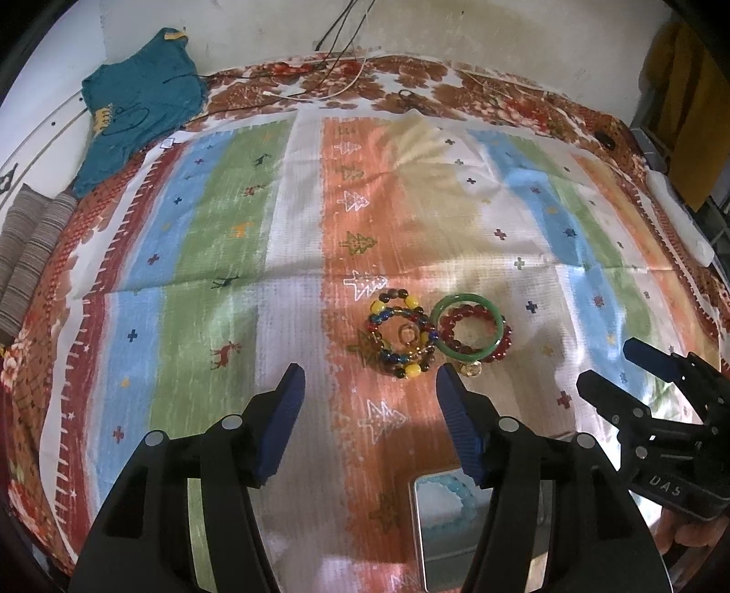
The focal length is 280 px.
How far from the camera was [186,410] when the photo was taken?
0.661 ft

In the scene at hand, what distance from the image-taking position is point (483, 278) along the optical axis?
29.8 centimetres

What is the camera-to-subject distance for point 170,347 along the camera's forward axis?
0.230m

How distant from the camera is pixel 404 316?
0.274 meters

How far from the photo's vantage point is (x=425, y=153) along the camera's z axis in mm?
421

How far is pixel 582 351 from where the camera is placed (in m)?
0.262

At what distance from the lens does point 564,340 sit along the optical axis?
0.866ft

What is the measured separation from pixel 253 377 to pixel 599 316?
0.424 meters

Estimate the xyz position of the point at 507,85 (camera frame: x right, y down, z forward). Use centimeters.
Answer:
(43.7, -68.8, 61.6)

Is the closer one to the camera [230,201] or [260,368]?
[260,368]

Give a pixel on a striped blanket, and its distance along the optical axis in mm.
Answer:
[292, 256], 298 mm

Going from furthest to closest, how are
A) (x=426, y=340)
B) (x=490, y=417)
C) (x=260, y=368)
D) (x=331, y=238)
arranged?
1. (x=331, y=238)
2. (x=426, y=340)
3. (x=260, y=368)
4. (x=490, y=417)

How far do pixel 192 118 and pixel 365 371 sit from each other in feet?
2.361

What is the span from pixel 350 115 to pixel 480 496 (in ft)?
2.085

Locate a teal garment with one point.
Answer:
(137,105)

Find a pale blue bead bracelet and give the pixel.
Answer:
(460, 491)

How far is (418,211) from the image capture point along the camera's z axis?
13.66 inches

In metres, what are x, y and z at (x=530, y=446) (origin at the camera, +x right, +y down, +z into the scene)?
(0.046, 0.042, 0.062)

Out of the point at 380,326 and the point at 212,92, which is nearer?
the point at 380,326

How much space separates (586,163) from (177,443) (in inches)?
36.21
